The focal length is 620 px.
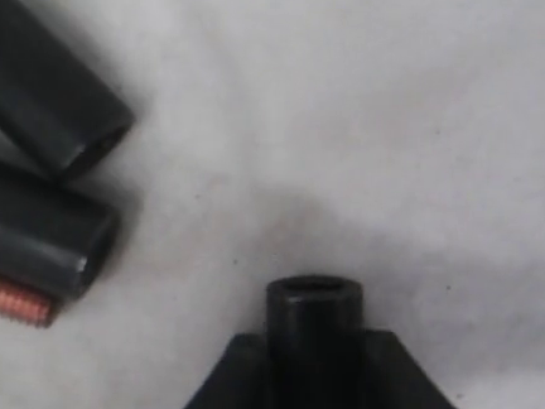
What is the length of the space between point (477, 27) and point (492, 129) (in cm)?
2.1

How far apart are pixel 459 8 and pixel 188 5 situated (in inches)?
2.10

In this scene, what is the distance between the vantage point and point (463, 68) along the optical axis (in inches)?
4.88

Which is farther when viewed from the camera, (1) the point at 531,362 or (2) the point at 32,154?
(1) the point at 531,362

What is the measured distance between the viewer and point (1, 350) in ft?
0.403

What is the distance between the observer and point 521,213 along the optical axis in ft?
0.418

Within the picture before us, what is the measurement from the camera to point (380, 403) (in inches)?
3.58

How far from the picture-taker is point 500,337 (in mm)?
129

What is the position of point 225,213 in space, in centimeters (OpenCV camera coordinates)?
(-0.9, 0.2, 12.4)

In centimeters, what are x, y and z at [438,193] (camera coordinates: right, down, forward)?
(3.4, -0.2, 12.6)

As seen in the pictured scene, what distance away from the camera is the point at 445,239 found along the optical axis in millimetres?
127

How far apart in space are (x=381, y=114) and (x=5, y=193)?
0.230 ft

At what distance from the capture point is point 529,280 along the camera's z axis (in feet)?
0.422

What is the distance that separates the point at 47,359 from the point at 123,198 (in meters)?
0.034

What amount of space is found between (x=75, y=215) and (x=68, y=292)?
0.044 feet

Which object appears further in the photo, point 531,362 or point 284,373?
point 531,362

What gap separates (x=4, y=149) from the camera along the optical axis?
121 millimetres

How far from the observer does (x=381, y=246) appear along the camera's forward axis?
126 mm

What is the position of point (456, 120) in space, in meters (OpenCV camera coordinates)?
(0.037, -0.017, 0.125)
